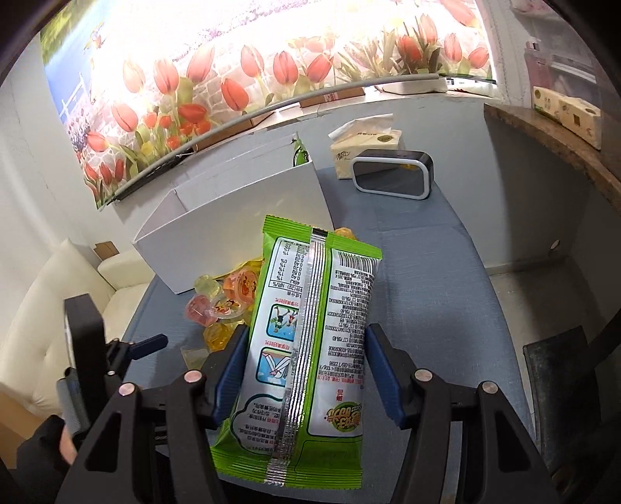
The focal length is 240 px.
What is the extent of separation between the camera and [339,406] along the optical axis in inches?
3.63

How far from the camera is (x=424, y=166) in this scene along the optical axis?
0.972ft

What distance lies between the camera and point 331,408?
0.092 m

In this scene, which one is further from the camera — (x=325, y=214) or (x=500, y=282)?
(x=500, y=282)

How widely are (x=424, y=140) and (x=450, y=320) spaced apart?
1.732 ft

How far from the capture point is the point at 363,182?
389 mm

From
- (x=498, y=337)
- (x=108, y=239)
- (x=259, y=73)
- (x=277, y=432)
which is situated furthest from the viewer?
(x=108, y=239)

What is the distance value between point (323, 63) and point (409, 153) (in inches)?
13.57

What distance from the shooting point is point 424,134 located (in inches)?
19.61

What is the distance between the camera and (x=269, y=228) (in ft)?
0.410

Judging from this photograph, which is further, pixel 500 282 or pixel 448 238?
pixel 500 282

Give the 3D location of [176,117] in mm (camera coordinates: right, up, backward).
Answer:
(-362, 422, -497)

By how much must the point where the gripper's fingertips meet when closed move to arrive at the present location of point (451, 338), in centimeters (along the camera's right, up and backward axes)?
(13.5, -3.0, -5.8)

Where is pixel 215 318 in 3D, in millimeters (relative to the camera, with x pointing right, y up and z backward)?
(-102, -58, -253)

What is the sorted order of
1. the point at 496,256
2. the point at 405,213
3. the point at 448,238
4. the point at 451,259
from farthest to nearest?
1. the point at 496,256
2. the point at 405,213
3. the point at 448,238
4. the point at 451,259

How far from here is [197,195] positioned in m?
0.452

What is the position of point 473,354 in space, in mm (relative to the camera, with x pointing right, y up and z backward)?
(152, -79, -167)

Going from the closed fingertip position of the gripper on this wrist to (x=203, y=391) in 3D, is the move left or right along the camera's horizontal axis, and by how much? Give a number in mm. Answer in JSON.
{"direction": "left", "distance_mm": 36}

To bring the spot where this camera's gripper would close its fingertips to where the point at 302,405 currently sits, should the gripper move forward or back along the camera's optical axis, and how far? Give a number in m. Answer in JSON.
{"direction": "back", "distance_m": 0.039}

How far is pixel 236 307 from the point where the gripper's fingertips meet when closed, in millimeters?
151

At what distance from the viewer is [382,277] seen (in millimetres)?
263

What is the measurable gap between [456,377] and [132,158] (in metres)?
0.930

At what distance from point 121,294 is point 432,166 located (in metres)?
1.382

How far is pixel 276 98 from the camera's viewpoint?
19.13 inches

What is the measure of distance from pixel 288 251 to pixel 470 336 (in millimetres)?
190

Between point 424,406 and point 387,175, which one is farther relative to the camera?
point 387,175

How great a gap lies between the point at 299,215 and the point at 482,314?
24.6 centimetres
